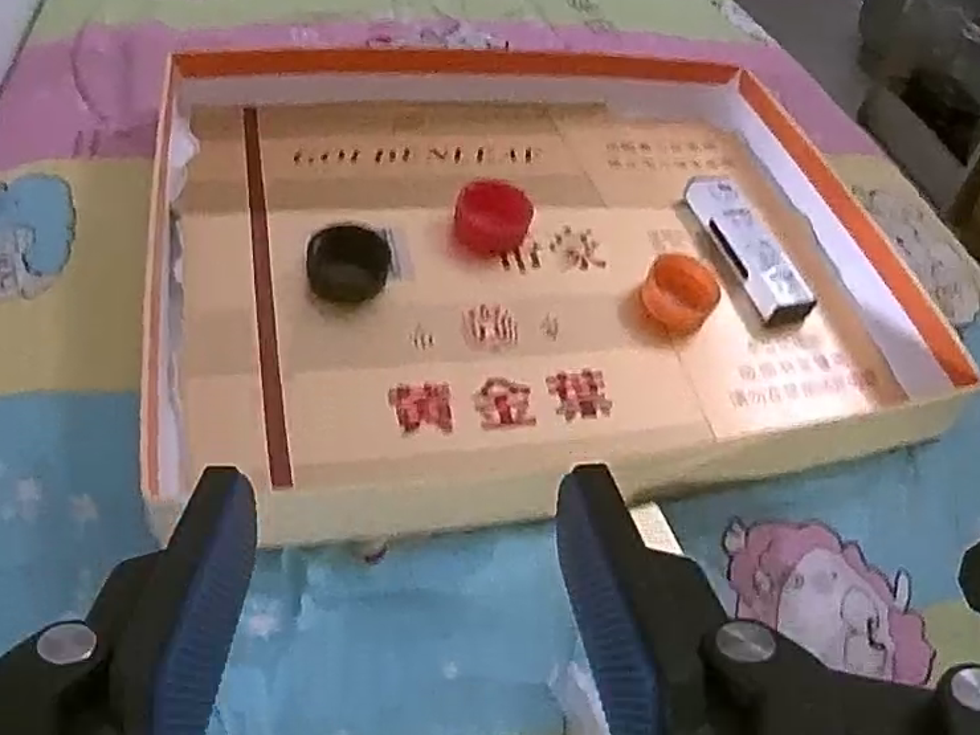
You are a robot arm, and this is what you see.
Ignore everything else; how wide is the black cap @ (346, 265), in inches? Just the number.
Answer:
1.2
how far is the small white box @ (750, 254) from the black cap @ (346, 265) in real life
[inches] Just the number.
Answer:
6.6
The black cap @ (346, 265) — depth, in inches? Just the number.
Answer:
11.2
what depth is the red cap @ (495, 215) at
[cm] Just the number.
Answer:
31.7
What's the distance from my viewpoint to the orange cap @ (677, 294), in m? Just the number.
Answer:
0.308
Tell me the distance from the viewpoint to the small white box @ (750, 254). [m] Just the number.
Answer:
0.320
